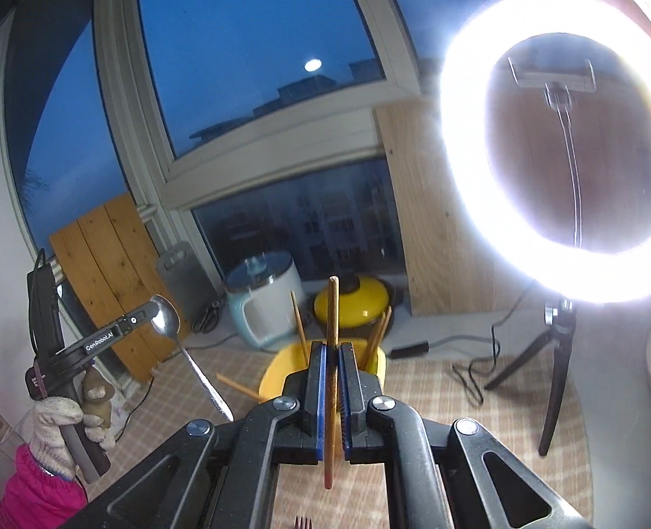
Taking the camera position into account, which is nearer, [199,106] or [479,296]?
[479,296]

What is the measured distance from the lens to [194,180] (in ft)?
2.08

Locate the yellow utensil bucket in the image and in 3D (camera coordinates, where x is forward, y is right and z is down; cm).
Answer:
(275, 375), at (32.7, -6.3, 14.0)

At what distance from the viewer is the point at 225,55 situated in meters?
0.48

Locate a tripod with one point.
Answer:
(558, 377)

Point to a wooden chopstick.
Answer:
(331, 323)

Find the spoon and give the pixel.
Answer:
[181,346]

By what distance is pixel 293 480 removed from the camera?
11.74 inches

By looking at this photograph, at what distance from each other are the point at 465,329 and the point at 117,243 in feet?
2.69

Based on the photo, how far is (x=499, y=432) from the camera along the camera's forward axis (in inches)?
10.53

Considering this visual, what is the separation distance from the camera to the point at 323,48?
427mm

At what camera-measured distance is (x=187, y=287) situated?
2.479 ft

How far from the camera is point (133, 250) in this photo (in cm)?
60.1

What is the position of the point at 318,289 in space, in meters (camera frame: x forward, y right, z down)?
(0.717, -0.017, 0.065)

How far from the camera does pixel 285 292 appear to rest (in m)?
0.57

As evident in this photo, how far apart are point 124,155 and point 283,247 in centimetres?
56.6

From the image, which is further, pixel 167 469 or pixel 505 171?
pixel 505 171

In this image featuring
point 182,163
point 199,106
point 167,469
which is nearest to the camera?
point 167,469

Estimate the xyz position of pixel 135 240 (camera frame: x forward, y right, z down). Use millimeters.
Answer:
(606, -507, -69)

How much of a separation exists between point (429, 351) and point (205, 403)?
1.474ft

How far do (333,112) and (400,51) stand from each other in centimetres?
17.9
